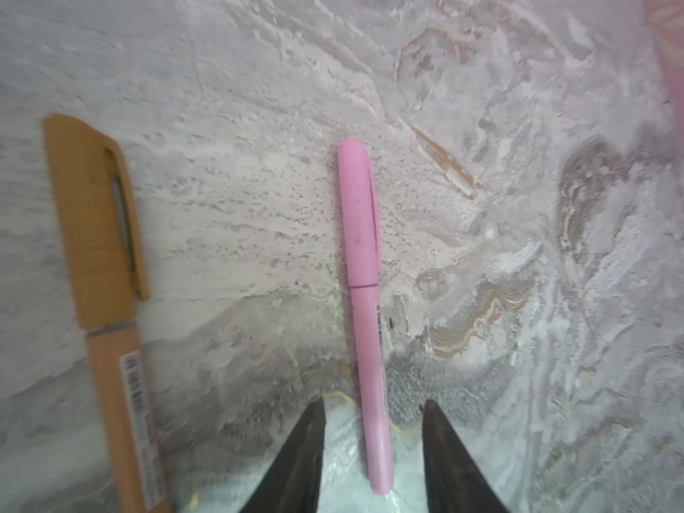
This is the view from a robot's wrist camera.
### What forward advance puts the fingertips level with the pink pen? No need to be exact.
2 inches

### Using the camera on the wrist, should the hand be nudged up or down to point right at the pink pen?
Up

